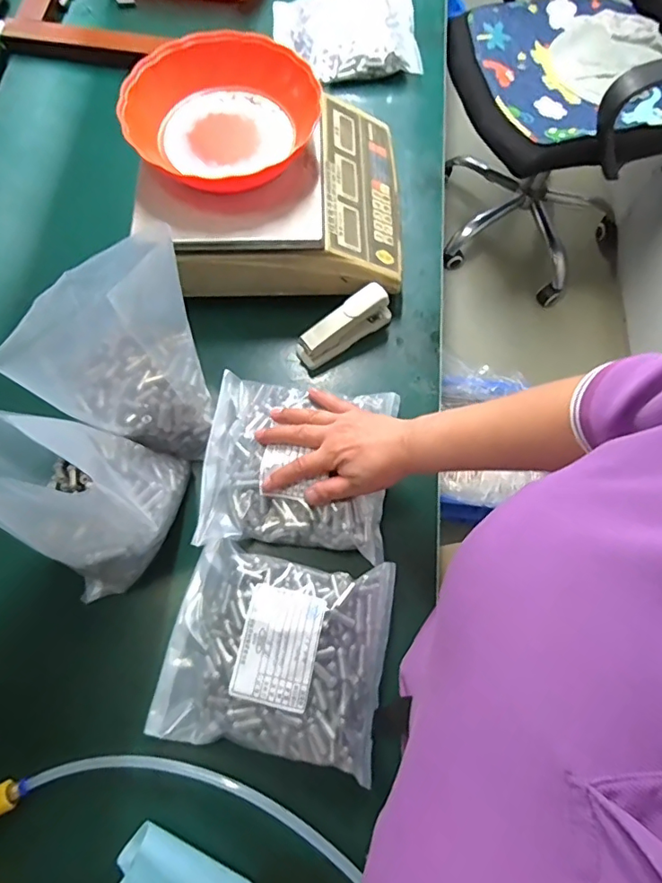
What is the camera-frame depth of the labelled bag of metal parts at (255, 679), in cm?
47.3
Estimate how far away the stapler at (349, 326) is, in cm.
59.9
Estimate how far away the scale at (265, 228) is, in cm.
61.0
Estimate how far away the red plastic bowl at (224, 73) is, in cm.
56.6
